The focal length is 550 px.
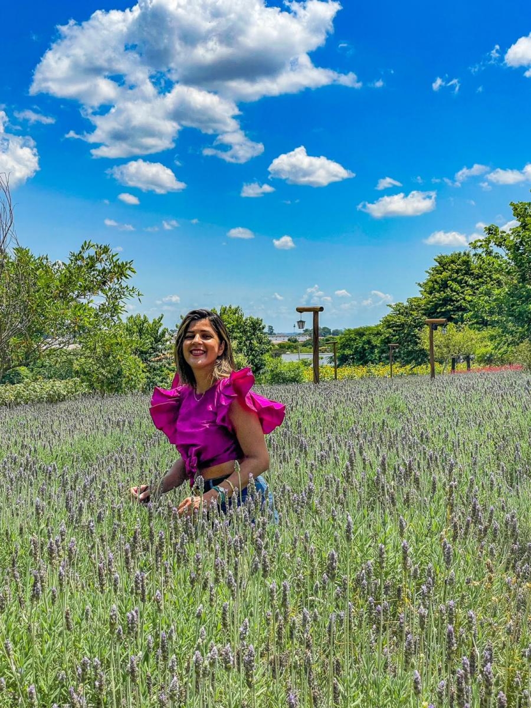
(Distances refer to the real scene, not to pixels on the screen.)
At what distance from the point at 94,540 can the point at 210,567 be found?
1.90ft

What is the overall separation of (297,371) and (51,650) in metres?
28.7

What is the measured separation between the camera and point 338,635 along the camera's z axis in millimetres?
2086

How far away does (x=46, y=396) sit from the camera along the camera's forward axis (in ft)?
44.8

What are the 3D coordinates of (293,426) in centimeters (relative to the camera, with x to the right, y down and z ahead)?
(28, 74, 559)

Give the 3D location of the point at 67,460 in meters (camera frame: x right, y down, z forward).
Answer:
(-1.69, 0.91, 4.72)

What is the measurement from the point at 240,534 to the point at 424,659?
2.98ft

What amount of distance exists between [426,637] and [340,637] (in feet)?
1.06

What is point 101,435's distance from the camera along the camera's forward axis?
5.82 m

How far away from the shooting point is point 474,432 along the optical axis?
5.05 m

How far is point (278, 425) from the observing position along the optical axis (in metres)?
3.07

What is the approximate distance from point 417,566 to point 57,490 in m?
2.26

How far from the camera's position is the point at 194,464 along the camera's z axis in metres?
3.03

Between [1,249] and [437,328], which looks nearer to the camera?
[1,249]

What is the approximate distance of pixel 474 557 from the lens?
2.62 m

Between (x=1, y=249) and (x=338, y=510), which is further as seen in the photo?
(x=1, y=249)

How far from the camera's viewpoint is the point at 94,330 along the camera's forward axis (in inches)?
485

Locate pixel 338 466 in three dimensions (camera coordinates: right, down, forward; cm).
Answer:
(52, 80, 396)

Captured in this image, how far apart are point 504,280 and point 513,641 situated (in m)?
30.8

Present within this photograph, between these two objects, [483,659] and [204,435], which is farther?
[204,435]

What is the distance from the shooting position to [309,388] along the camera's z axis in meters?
10.5

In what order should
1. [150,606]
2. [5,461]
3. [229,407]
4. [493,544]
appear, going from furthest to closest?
[5,461] > [229,407] > [493,544] > [150,606]

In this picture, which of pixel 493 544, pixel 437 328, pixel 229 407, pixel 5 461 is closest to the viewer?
pixel 493 544
